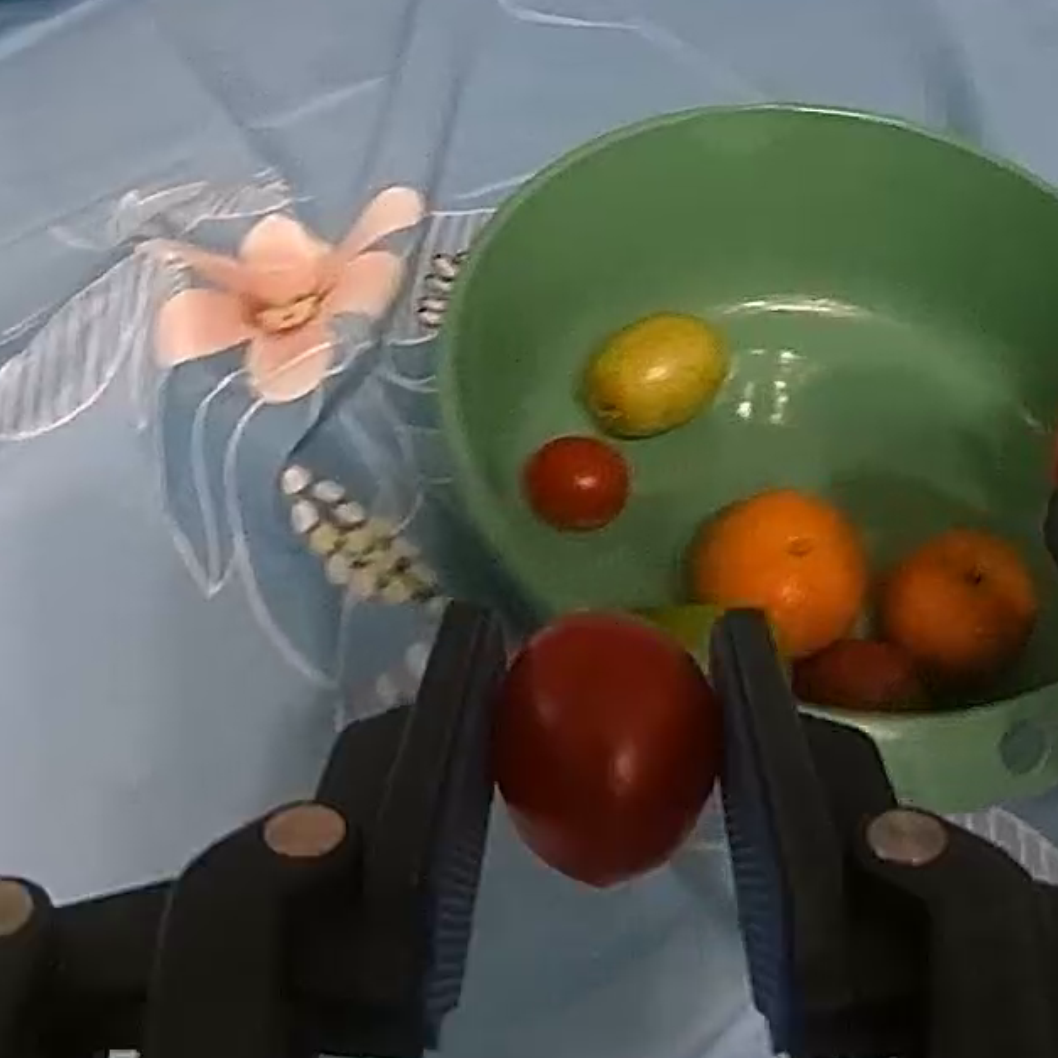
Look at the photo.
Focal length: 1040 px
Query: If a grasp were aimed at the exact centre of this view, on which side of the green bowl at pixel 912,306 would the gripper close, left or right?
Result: Left.
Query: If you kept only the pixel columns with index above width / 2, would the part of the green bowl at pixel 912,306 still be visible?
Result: Yes.
